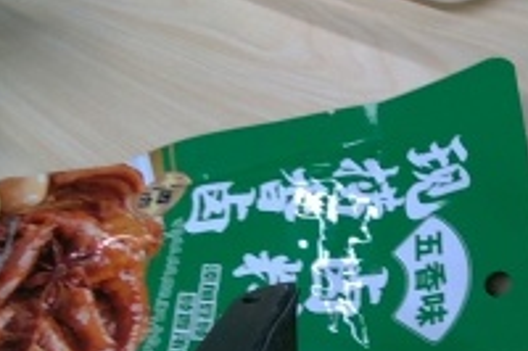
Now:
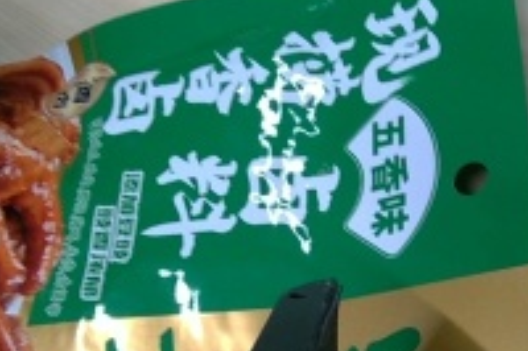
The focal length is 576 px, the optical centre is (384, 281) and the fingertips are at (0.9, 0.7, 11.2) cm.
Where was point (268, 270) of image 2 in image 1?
out of view
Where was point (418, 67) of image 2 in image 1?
[452, 193]
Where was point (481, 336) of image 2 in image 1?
out of view
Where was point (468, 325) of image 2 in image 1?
out of view
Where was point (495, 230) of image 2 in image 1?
[517, 325]
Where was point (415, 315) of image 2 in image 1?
out of view
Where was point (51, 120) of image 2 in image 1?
[136, 217]
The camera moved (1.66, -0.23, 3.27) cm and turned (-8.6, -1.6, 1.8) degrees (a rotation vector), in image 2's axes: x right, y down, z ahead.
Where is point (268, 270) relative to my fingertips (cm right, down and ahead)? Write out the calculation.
Same point in image 1: out of view, so can't triangulate
Depth by eye ≈ 13.9 cm
Right of the camera = (x - centre x) · depth / focal length = (268 - 384) · 13.9 / 576 = -2.8 cm
Down from the camera = (y - centre y) · depth / focal length = (270 - 281) · 13.9 / 576 = -0.3 cm
Offset = (right, down, depth) - fingertips = (-2.8, -0.3, 13.9) - (0.9, 0.7, 11.2) = (-3.7, -1.0, 2.7) cm
Between the fingers? no
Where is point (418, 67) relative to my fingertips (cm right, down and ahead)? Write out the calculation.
Same point in image 1: (452, 193)
Lens distortion: small
Corrected for the turn = (452, 193) rotated by (8.6, 1.6, -1.8) degrees = (467, 99)
Parallax in x = 467 - 418 = 49 px
Pixels from centre = 467 - 384 = 83 px
Depth = (focal length · move right - pixels from centre · move ahead) / parallax = (576 · 1.66 - 83 · 3.27) / 49 = (956.16 - 271.41) / 49 = 684.75 / 49 = 14.0 cm
Right of the camera = (x - centre x) · depth / focal length = (418 - 384) · 14.0 / 576 = 0.8 cm
Down from the camera = (y - centre y) · depth / focal length = (67 - 281) · 14.0 / 576 = -5.2 cm
Offset = (right, down, depth) - fingertips = (0.8, -5.2, 14.0) - (0.9, 0.7, 11.2) = (-0.1, -5.9, 2.8) cm
Between the fingers? no
